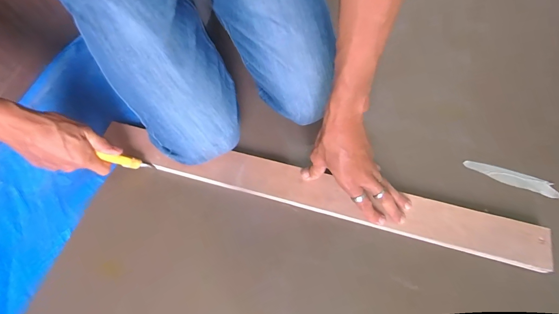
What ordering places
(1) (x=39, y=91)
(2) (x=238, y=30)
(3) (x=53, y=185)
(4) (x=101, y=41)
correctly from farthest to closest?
(1) (x=39, y=91), (3) (x=53, y=185), (2) (x=238, y=30), (4) (x=101, y=41)

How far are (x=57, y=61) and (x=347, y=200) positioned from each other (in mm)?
568

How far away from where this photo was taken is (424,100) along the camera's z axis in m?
0.531

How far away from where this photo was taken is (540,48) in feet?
1.809

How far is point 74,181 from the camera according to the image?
0.487 metres

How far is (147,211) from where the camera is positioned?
1.640 ft

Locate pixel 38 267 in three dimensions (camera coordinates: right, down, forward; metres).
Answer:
(-0.345, 0.157, 0.438)

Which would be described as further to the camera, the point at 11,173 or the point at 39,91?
the point at 39,91

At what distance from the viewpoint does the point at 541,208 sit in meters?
0.456

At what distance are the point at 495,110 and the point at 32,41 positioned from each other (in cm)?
80.0

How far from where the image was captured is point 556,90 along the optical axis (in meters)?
0.519

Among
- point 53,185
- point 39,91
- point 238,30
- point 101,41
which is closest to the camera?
point 101,41

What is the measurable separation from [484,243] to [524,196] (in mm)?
119

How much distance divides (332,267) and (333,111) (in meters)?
0.225

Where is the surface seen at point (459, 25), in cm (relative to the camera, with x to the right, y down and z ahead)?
(34.6, -25.3, 59.1)

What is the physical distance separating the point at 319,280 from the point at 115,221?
0.325 meters

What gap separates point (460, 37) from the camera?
58.4 cm

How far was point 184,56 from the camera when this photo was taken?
38.3 centimetres

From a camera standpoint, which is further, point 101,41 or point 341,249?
point 341,249

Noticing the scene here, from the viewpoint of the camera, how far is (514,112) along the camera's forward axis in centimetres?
51.3

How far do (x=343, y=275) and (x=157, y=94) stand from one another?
0.349m

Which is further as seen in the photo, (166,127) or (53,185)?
(53,185)

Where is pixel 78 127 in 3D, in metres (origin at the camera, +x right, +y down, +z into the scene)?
(-0.276, -0.040, 0.416)
